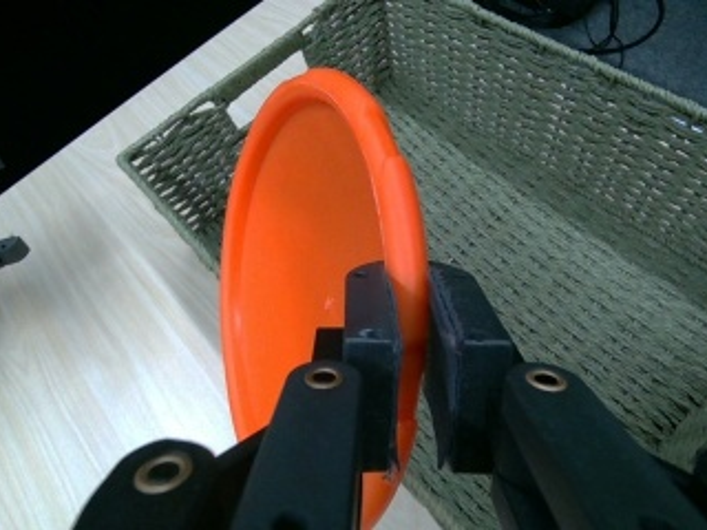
Operator: From this vantage point, how far off is the woven floor located at x=597, y=288, in metres?
Robot: 0.349
Operator: How far away does the plate located at x=303, y=255 sit from the point where this was shot, in metres?
Robot: 0.211
Operator: How far back from the lens is the spot at pixel x=32, y=460, in metres?
Robot: 0.382
Operator: depth from camera for the spot at pixel x=29, y=356
(Unit: metres)
Robot: 0.428
Operator: Which of the spot at pixel x=478, y=418 or the spot at pixel x=65, y=482 is the shorter distance from the camera?
Robot: spot at pixel x=478, y=418
